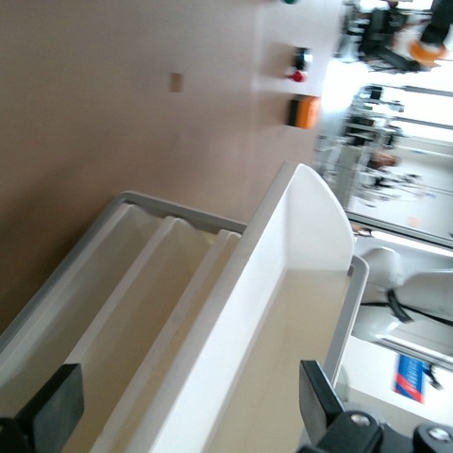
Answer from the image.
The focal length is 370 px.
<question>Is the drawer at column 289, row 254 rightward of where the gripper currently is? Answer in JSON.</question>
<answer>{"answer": true}</answer>
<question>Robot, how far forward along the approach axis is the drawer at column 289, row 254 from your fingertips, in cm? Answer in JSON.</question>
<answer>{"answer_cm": 17.1}</answer>
